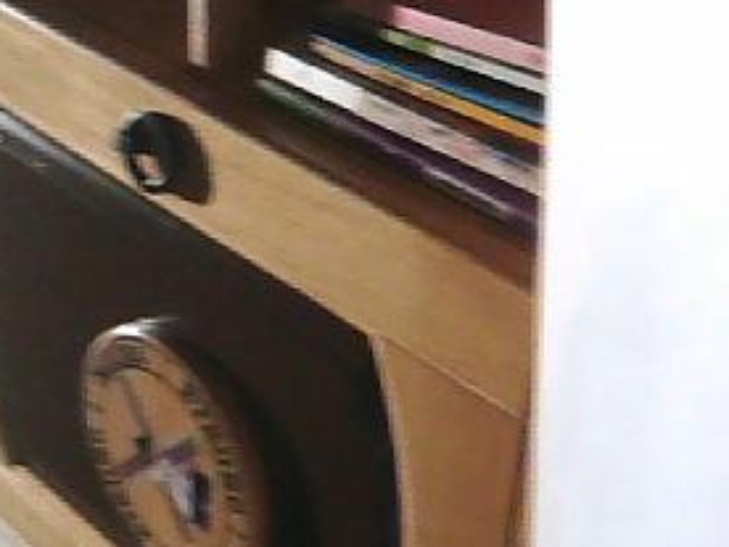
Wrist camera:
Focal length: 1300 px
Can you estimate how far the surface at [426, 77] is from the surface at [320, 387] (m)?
0.164
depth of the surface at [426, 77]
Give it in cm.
59.9
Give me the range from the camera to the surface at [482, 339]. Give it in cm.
54.5
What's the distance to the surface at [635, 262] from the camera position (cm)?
5.8
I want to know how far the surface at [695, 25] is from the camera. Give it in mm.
54
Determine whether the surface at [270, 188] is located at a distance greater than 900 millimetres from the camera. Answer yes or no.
no
